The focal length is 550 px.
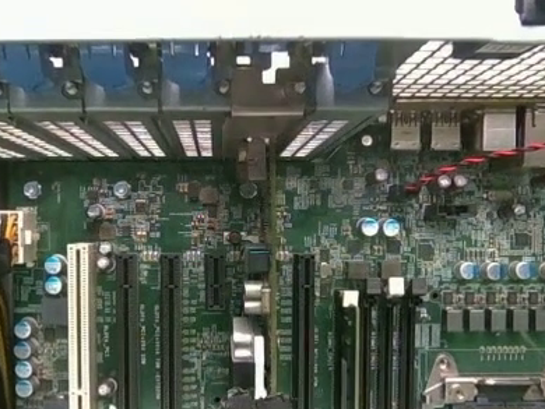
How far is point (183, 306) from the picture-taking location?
0.825 feet

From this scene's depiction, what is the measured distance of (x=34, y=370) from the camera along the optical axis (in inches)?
9.39

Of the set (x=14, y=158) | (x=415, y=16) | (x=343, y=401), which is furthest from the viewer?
(x=343, y=401)

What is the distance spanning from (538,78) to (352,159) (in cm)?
8.3

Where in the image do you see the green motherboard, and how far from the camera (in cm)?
(183,200), 25.4 cm

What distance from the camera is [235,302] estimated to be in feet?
0.833

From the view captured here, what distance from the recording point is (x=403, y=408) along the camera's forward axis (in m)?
0.256

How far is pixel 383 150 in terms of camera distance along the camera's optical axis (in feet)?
0.854

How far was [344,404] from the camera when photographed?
0.834 feet

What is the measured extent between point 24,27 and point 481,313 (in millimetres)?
225

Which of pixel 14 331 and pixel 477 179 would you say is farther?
pixel 477 179

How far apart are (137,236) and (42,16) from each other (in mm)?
155

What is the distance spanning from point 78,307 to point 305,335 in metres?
0.103

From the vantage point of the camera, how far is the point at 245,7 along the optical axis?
0.109 meters

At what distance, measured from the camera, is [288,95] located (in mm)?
152

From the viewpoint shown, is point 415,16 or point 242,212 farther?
point 242,212

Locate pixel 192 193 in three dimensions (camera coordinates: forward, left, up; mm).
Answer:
(254, 37, 5)

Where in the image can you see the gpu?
[255,351]

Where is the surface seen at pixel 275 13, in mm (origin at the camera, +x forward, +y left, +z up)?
(110, 0, 37)
